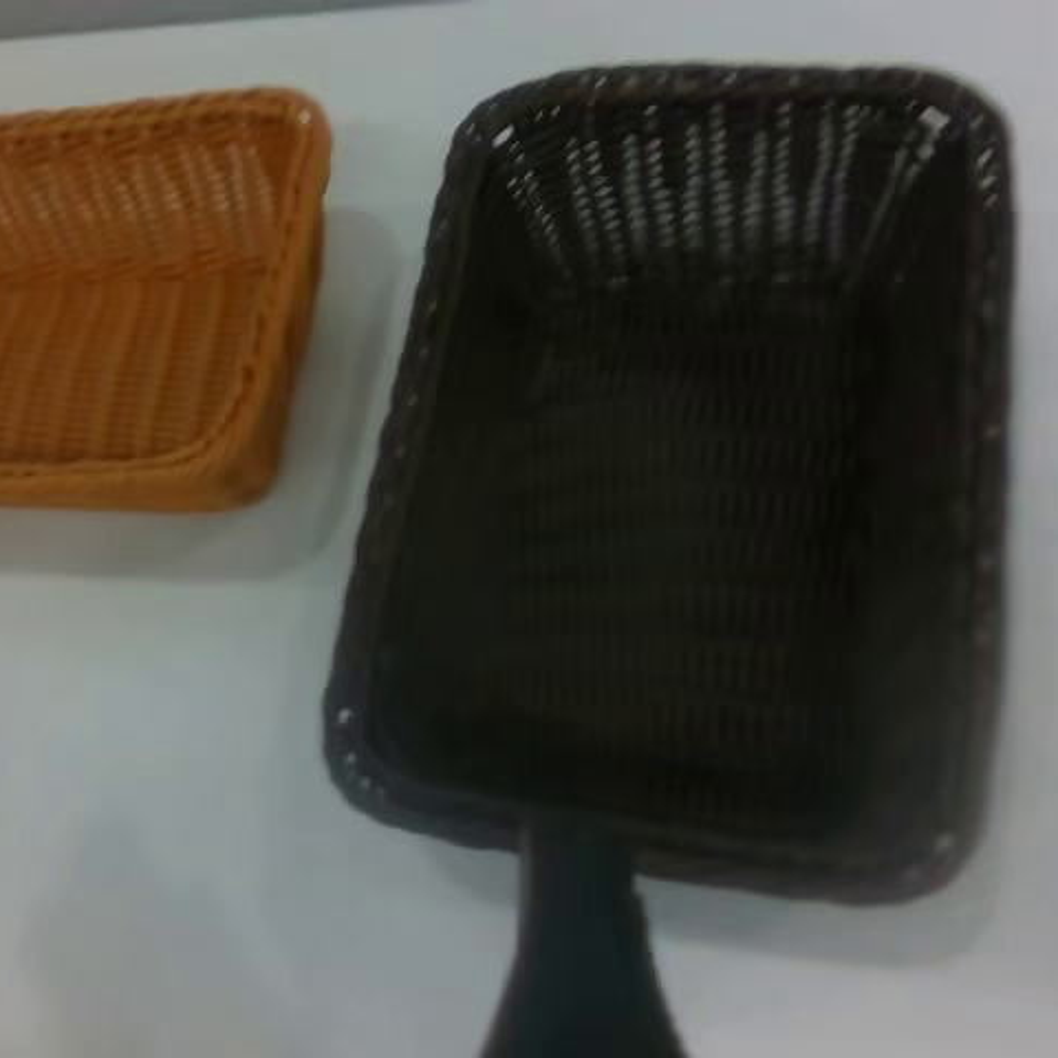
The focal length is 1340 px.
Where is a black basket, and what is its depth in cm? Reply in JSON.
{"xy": [697, 444], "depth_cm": 54.0}
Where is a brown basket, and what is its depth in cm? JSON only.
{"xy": [12, 309], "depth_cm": 69.9}
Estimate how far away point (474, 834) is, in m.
0.406
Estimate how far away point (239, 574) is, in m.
0.595
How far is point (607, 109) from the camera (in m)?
0.522
